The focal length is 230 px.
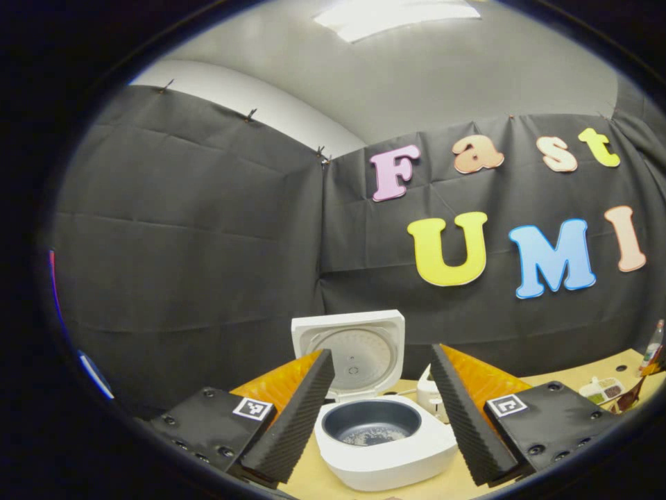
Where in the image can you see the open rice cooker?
(377, 445)

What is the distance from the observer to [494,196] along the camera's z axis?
713mm

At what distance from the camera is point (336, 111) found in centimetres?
241.9

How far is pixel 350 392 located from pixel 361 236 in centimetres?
84.7

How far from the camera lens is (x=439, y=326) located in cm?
77.4

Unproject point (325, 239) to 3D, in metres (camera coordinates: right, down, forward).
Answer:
(-0.044, -0.066, 1.297)

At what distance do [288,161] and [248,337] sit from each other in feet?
3.57

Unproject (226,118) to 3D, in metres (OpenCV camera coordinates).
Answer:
(-0.593, -0.743, 0.849)

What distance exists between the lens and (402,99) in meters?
1.97

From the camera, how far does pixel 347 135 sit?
112.98 inches

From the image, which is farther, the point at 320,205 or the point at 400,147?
the point at 320,205

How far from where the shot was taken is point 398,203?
1.03 metres

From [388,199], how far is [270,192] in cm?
61.2

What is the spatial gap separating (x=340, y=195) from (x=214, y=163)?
2.539ft

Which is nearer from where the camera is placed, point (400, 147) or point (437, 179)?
point (437, 179)

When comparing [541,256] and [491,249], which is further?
[491,249]

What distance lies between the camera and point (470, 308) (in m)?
0.71

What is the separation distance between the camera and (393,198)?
3.512 feet
